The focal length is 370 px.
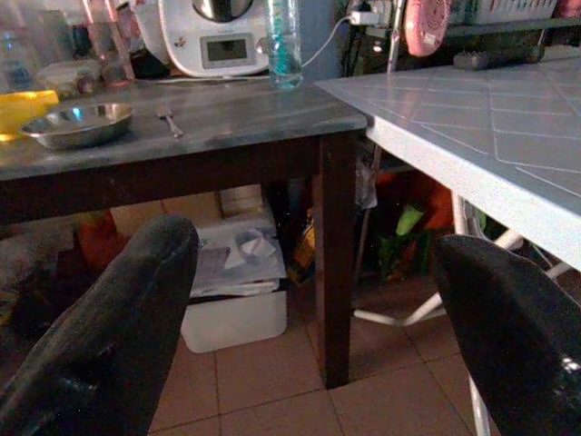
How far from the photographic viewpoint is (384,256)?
3.643ft

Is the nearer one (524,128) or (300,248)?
(524,128)

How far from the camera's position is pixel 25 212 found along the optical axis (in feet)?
1.728

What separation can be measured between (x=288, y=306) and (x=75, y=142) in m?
0.850

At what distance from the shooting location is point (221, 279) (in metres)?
0.951

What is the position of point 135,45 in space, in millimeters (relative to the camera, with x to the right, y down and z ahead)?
(-413, -445, 969)

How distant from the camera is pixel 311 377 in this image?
975 millimetres

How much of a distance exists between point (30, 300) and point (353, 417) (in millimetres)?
973

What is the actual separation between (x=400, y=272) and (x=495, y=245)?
113.2 cm

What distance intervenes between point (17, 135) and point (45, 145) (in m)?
0.105

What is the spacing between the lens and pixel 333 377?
918 mm

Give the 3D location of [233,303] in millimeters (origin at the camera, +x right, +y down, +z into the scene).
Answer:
(-152, 234, 960)

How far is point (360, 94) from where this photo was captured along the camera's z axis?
2.282 ft

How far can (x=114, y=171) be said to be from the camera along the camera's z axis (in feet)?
1.724

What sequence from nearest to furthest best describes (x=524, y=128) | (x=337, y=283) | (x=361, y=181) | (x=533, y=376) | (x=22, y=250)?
(x=533, y=376) → (x=524, y=128) → (x=337, y=283) → (x=361, y=181) → (x=22, y=250)

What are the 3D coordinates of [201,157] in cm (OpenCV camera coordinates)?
(-13.4, -8.4, 54.3)

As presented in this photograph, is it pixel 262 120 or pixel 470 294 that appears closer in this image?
pixel 470 294

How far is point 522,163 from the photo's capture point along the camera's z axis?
1.196ft

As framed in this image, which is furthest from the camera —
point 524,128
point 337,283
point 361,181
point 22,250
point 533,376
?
point 22,250

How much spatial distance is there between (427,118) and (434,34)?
39.0 centimetres

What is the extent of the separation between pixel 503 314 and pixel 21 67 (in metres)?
1.077

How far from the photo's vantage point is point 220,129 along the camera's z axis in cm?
54.9

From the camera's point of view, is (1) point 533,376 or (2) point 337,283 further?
(2) point 337,283
